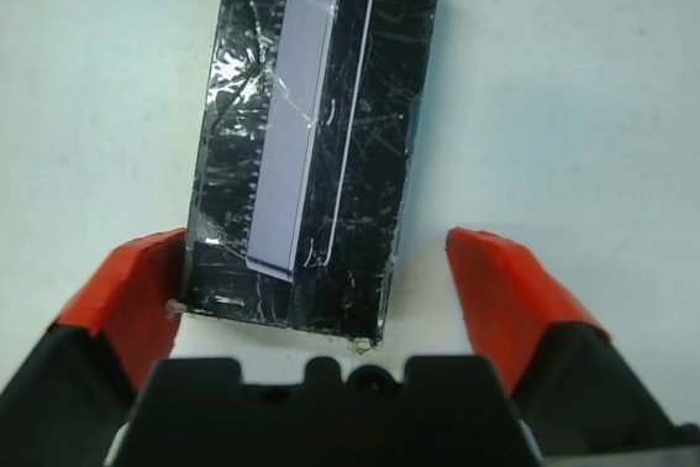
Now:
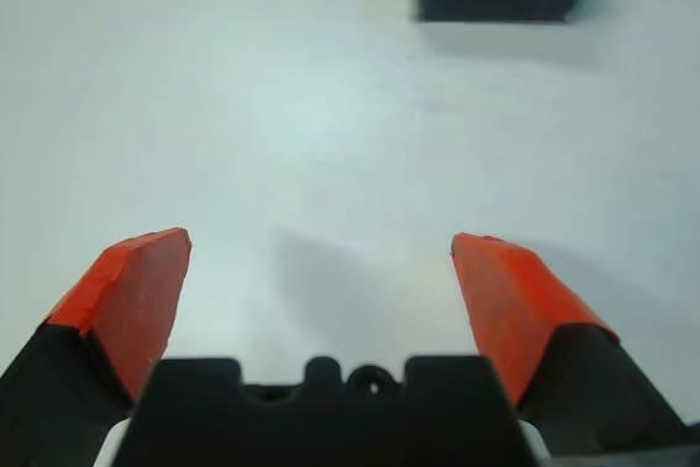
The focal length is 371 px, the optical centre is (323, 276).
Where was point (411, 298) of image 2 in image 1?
[442, 189]
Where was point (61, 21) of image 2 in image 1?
out of view
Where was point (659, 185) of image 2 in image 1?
[648, 29]
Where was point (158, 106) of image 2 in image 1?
out of view
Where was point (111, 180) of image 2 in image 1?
[11, 116]
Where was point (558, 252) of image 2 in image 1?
[576, 109]
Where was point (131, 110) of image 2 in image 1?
[16, 11]
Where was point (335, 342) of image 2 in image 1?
hidden
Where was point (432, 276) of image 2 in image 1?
[460, 160]
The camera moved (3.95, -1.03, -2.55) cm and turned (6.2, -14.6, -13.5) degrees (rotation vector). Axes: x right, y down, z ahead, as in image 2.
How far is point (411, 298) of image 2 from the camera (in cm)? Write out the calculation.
Same point in image 1: (442, 189)
Lens distortion: small
Without the rotation = (442, 189) rotated by (-6.2, 14.6, 13.5) degrees = (570, 267)
Disparity in x = 570 − 411 = 159 px
Pixels from centre = 570 − 323 = 247 px
Depth = (focal length × move right − pixels from centre × move ahead) ÷ disparity = (371 × 3.95 − 247 × (-2.55)) ÷ 159 = (1465.45 − (-629.85)) ÷ 159 = 2095.3 ÷ 159 = 13.2 cm
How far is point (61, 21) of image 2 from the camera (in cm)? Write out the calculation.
Same point in image 1: out of view, so can't triangulate
Depth ≈ 16.2 cm
